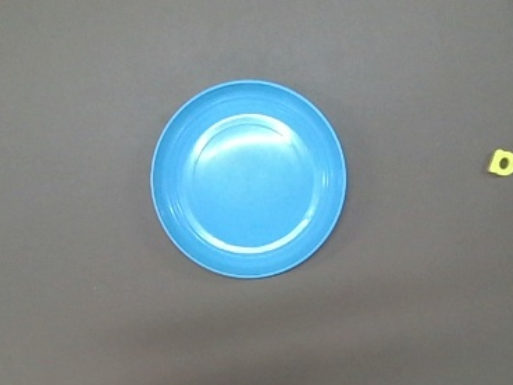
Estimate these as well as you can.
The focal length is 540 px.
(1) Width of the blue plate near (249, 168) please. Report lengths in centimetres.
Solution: About 19.6 centimetres.
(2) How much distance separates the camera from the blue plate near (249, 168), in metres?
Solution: About 0.561 metres.
